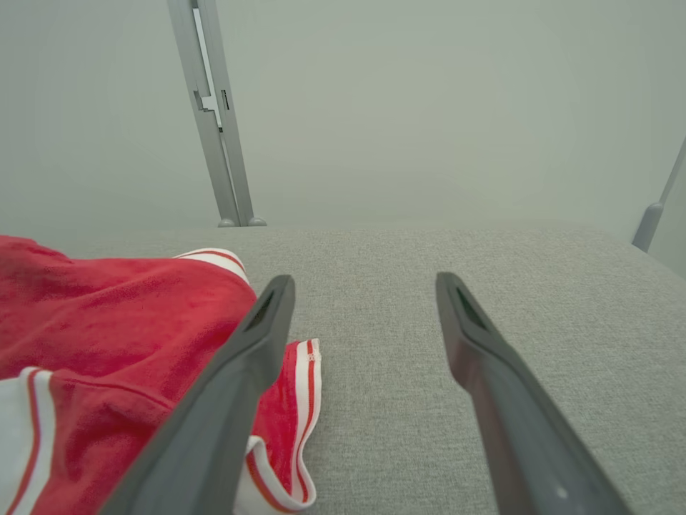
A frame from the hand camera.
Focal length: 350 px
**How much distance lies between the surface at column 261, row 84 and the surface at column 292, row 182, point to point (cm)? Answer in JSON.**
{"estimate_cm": 19.6}

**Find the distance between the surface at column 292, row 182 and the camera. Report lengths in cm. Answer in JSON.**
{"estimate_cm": 76.0}

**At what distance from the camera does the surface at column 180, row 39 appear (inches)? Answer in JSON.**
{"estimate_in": 24.5}

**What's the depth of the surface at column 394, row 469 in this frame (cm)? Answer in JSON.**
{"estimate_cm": 19.0}

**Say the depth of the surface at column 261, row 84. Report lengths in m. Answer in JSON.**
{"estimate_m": 0.662}

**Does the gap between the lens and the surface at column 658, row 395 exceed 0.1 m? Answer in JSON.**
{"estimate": true}

